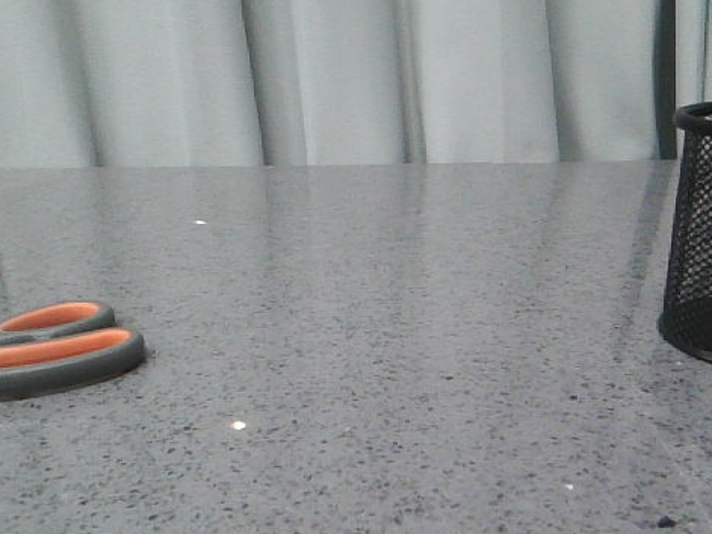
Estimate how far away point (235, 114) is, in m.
0.687
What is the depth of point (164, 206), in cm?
76.0
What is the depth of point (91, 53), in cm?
71.0
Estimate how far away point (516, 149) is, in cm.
69.7
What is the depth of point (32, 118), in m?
0.683
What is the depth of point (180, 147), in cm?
73.6
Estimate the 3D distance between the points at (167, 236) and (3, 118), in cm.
17.8
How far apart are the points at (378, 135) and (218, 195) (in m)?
0.164
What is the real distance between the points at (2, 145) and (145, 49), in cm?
16.1
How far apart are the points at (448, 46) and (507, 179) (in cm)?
13.2
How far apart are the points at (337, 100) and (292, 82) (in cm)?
6.0
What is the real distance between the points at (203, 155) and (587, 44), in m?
0.380
